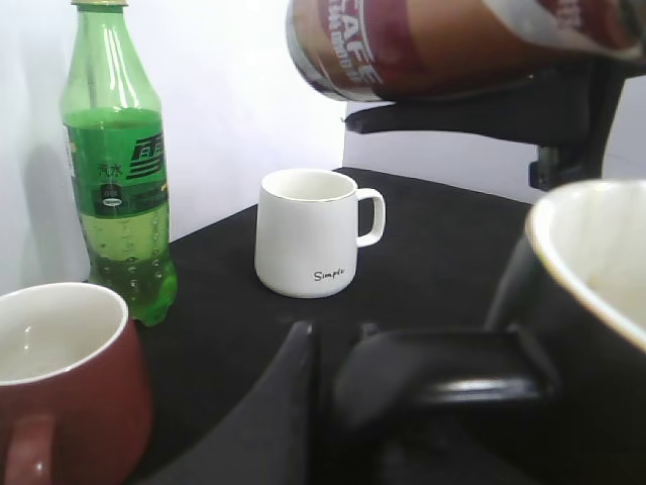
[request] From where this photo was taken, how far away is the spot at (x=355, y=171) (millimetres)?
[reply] 744 mm
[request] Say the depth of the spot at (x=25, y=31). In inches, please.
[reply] 13.5 in
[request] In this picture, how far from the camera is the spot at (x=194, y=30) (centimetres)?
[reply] 46.4 cm
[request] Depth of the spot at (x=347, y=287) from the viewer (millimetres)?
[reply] 432 mm
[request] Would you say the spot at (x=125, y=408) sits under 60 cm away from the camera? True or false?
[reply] True
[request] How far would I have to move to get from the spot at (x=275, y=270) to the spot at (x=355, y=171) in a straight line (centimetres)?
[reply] 36.2 cm
